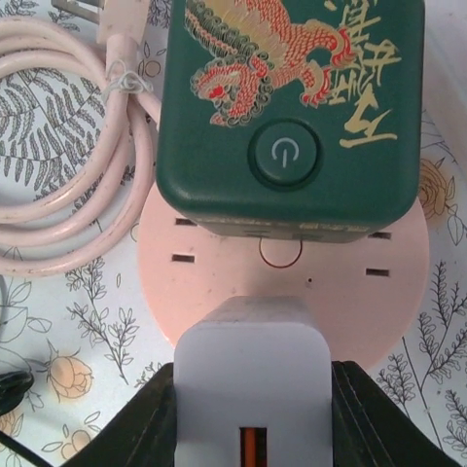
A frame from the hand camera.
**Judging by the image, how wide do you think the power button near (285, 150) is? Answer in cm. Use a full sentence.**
The width across the power button near (285, 150) works out to 1.3 cm.

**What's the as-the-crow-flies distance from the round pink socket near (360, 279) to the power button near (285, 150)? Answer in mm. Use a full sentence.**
The actual distance between the round pink socket near (360, 279) and the power button near (285, 150) is close to 71 mm.

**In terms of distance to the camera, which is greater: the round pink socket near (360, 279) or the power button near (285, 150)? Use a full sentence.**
In this photo, of the round pink socket near (360, 279) and the power button near (285, 150), the more distant one is the round pink socket.

